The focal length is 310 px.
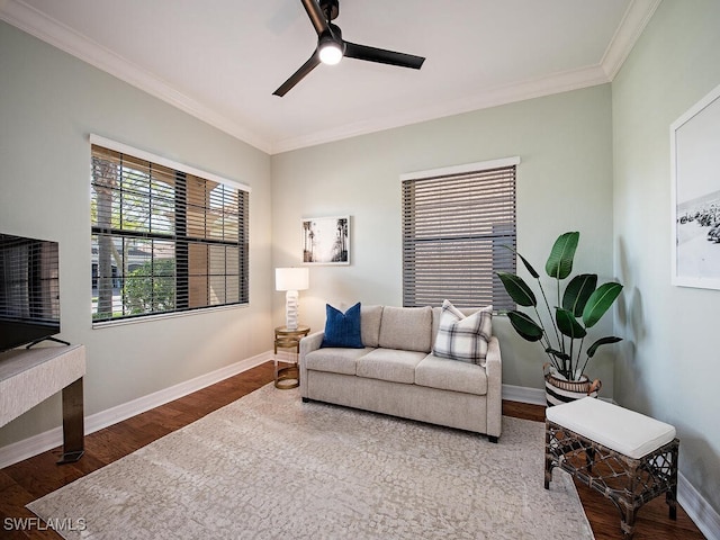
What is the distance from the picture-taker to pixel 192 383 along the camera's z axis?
3.27 meters

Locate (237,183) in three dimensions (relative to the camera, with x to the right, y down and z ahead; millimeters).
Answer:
(-1508, -1063, 3854)

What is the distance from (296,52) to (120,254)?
2.28 meters

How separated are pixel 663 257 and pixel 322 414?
2.75 m

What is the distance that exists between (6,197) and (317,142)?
9.61ft

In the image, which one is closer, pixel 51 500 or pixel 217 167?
pixel 51 500

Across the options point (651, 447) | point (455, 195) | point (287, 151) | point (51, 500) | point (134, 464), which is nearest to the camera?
point (651, 447)

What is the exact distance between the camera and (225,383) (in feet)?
11.5

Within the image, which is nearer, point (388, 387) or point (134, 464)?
point (134, 464)

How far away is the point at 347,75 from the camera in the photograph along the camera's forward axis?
285 centimetres

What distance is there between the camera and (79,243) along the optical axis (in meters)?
2.42

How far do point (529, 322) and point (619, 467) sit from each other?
1.05m

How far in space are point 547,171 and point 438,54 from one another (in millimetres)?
1472

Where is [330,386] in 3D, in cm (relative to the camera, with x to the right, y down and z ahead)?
(-28, 108, 288)

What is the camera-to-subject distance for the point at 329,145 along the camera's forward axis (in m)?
4.01

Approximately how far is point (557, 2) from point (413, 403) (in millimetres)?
3039

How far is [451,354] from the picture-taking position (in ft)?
8.77

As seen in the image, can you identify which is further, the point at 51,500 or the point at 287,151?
the point at 287,151

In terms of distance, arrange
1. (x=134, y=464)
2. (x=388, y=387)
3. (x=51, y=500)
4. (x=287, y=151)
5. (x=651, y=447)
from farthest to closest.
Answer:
1. (x=287, y=151)
2. (x=388, y=387)
3. (x=134, y=464)
4. (x=51, y=500)
5. (x=651, y=447)

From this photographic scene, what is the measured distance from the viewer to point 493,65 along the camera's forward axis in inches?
107

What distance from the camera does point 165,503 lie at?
1714mm

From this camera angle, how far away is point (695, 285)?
5.37 feet

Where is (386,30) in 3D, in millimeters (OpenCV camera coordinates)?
(196, -1776, 2318)
